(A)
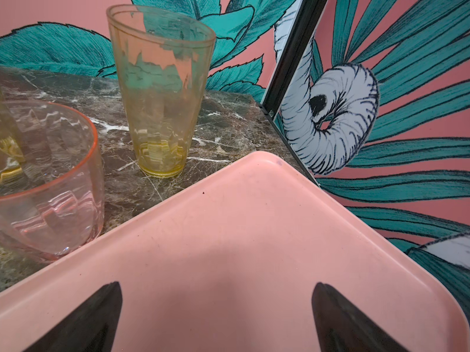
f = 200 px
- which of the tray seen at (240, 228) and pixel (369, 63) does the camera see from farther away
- pixel (369, 63)
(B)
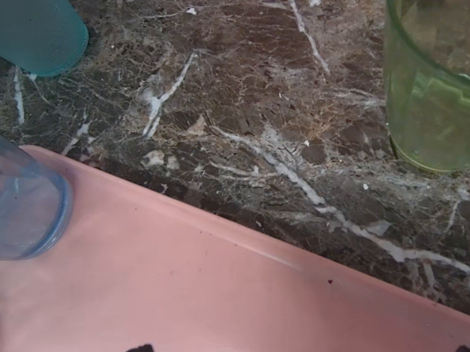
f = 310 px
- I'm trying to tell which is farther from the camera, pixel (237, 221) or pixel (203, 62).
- pixel (203, 62)
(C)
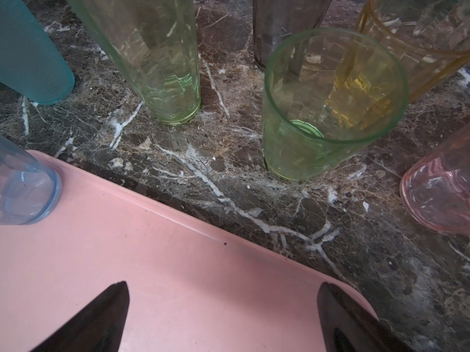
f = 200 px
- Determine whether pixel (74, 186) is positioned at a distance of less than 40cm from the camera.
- yes
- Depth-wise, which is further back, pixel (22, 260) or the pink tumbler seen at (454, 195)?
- pixel (22, 260)
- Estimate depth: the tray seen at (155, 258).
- 17.4cm
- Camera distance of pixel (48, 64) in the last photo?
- 20.9cm
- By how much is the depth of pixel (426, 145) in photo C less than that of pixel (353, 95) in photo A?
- 11.8cm
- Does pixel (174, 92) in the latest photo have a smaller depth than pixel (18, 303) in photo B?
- yes
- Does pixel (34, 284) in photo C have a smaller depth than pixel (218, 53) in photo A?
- yes
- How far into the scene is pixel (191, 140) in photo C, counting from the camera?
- 21.8cm
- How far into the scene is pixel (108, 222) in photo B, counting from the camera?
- 22.3cm
